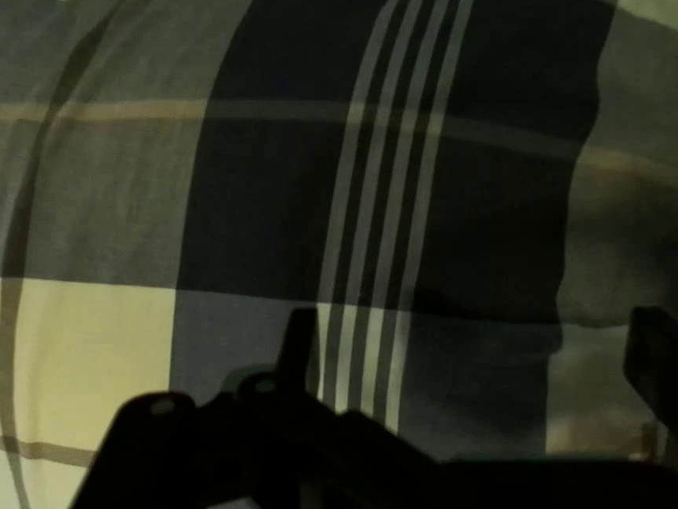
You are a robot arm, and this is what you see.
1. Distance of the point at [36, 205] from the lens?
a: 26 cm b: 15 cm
a: 26 cm
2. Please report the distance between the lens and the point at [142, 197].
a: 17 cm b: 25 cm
b: 25 cm
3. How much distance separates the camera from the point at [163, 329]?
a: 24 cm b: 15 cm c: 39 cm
a: 24 cm
